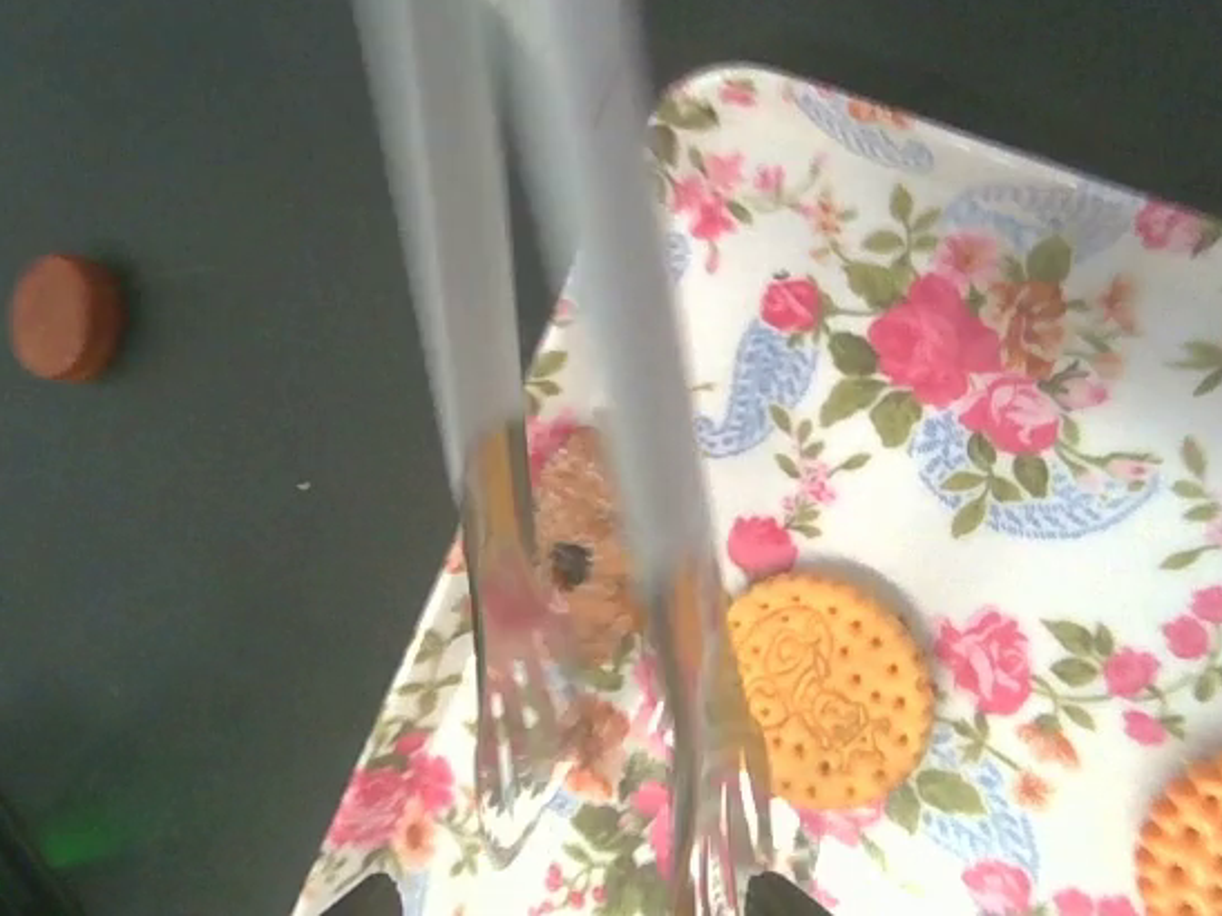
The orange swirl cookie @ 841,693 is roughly 0.037 m across.
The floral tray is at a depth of 0.177 m.
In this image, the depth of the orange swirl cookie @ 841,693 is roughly 0.197 m.
